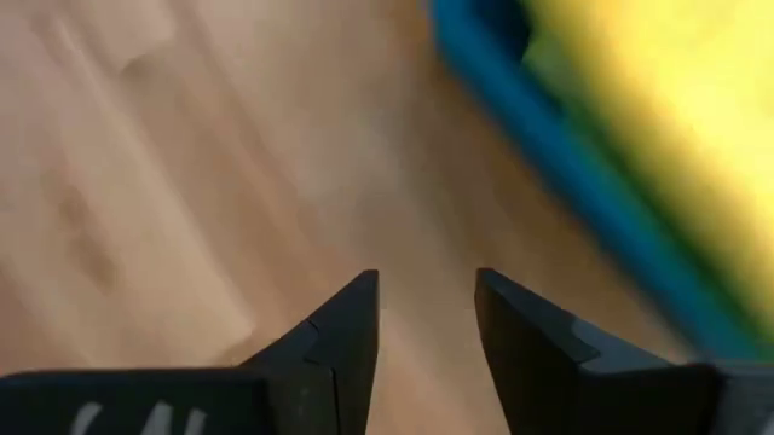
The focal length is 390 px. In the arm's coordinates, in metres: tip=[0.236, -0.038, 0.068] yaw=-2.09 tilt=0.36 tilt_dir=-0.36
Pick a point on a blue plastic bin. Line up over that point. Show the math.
Blue plastic bin: pixel (481, 25)
Spot straight below the gripper: (423, 255)
Gap right in the image ≈ 0.026 m
Gap up in the image ≈ 0.108 m
Image right, in the arm's axes = (cos(yaw), sin(yaw)) = (cos(-2.09), sin(-2.09)) = (-0.496, -0.868)
Image up, in the arm's axes = (-sin(yaw), cos(yaw)) = (0.868, -0.496)
Move = gap right × image right + gap up × image up = 0.026 × (-0.496, -0.868) + 0.108 × (0.868, -0.496) = (0.081, -0.076) m
New position = tip + move = (0.236, -0.038) + (0.081, -0.076) = (0.317, -0.114) m
Distance to move = √(0.081² + (-0.076)²) = 0.111 m
Already lined up (within 0.02 m)? 0.111 ≥ 0.02, so no
